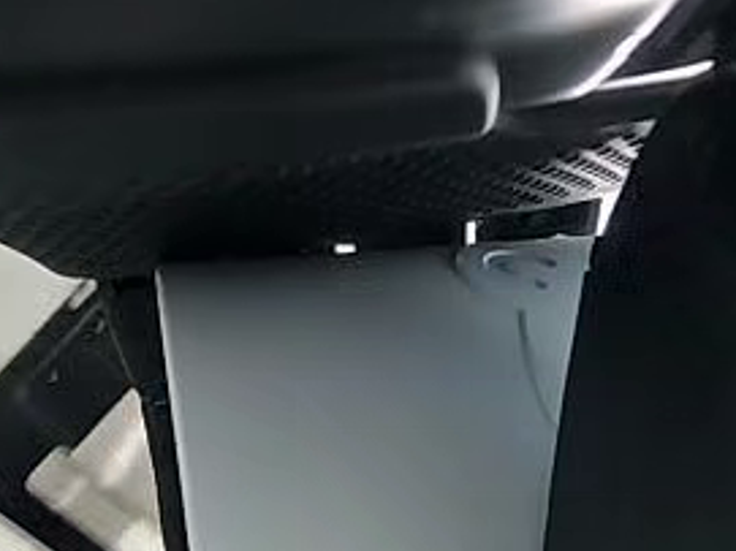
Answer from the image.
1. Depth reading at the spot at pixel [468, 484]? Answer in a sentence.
It's about 8.3 centimeters away.
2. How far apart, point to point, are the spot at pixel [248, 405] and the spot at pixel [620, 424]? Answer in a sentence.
The distance is about 3.6 centimeters.
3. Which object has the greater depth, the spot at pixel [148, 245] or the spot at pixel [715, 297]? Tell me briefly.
The spot at pixel [148, 245].
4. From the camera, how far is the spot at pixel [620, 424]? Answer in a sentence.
The spot at pixel [620, 424] sits about 7.1 centimeters away.
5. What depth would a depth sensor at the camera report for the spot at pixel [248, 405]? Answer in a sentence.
That's 8.2 centimeters.
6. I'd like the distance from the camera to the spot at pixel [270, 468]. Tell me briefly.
About 8.1 centimeters from the camera.
